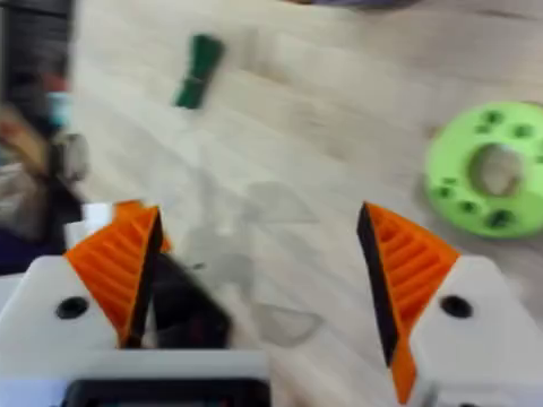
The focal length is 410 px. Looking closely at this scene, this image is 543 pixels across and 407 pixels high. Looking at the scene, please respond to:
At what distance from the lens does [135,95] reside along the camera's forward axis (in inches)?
25.47

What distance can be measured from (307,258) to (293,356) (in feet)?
0.371

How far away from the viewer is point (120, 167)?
27.75 inches

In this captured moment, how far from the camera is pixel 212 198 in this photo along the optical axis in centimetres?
52.7

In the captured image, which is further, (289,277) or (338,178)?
(289,277)

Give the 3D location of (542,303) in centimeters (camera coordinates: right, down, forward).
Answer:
(17.8, 6.6, 28.1)

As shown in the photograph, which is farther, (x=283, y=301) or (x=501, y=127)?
(x=283, y=301)

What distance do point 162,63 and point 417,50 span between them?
1.258 ft

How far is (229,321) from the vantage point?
525mm

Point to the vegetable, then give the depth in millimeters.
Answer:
(196, 69), 495 millimeters

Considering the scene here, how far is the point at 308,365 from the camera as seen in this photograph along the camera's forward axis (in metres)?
0.436

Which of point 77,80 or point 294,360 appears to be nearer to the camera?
point 294,360

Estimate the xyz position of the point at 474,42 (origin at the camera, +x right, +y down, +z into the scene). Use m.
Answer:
(0.140, -0.112, 0.291)

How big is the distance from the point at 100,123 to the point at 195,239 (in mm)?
346

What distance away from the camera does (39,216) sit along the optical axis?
133.8 cm

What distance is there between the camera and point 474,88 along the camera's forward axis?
29.5 cm

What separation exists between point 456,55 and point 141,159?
19.19 inches

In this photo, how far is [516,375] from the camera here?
9.8 centimetres
